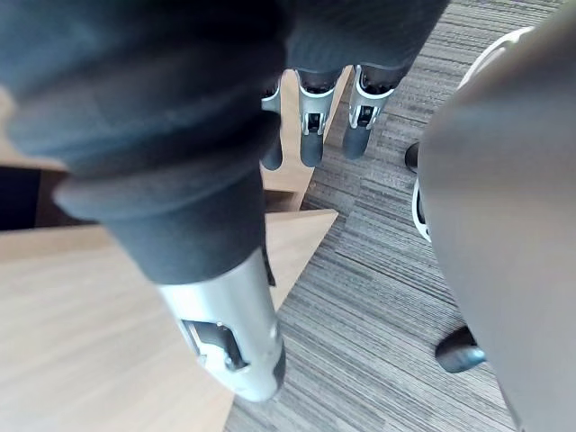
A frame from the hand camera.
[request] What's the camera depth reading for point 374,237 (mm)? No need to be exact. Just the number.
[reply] 610
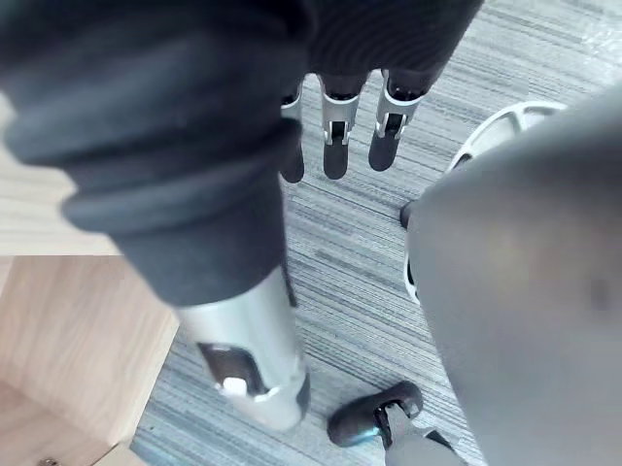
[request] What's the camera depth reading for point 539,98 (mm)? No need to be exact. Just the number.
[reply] 554
